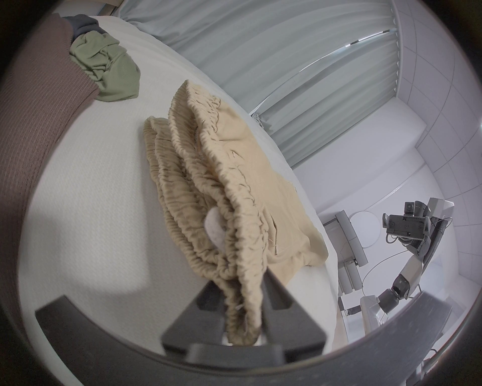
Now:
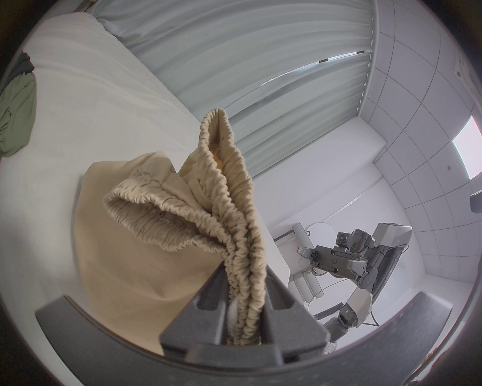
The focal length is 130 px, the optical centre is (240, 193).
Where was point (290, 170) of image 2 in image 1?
[333, 155]
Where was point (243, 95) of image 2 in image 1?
[284, 81]
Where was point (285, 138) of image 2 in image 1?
[327, 122]
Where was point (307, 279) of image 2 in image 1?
[347, 269]
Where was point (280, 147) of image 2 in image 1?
[322, 131]
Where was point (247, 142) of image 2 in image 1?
[291, 128]
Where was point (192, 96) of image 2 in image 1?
[237, 87]
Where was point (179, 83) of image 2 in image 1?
[223, 75]
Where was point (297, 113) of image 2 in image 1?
[337, 96]
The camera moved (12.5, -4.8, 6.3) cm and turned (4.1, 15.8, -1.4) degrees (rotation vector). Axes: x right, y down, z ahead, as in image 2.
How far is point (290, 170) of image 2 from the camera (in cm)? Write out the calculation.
Same point in image 1: (333, 155)
Lens distortion: too large to triangulate
Depth by eye ≈ 207.3 cm
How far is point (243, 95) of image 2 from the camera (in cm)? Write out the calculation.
Same point in image 1: (284, 81)
Lens distortion: too large to triangulate
Depth by eye ≈ 101.8 cm
